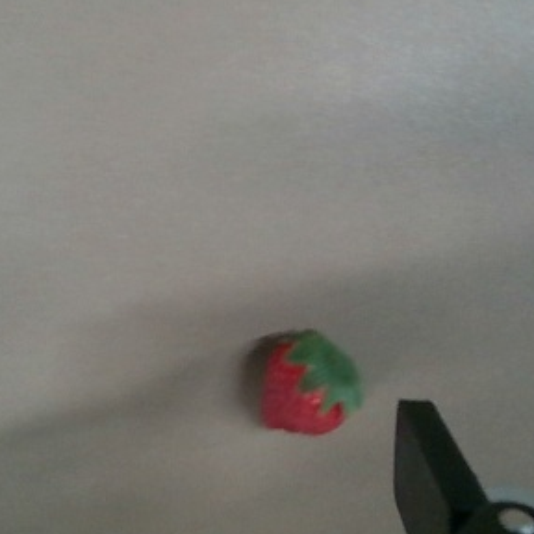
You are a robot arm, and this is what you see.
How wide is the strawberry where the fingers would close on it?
32 mm
